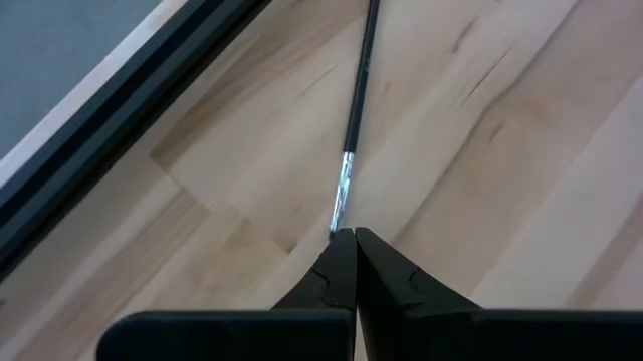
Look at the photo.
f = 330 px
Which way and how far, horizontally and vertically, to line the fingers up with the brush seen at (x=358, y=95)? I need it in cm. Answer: It needs 0.8 cm right and 4.0 cm up.
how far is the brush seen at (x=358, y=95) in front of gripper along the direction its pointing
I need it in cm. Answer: Looks like 8.3 cm.
